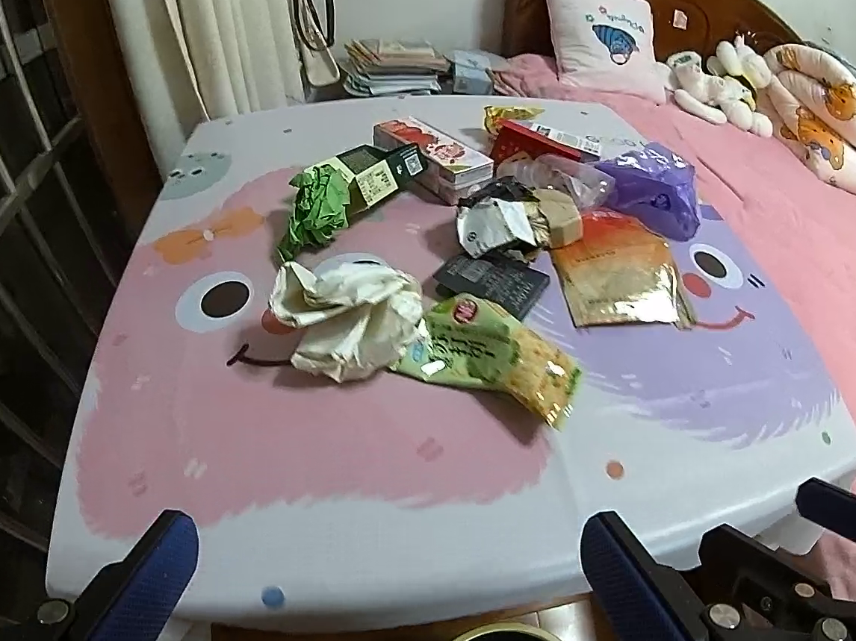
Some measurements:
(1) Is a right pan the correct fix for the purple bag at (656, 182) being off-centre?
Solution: yes
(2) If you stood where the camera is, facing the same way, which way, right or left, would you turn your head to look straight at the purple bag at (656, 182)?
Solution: right
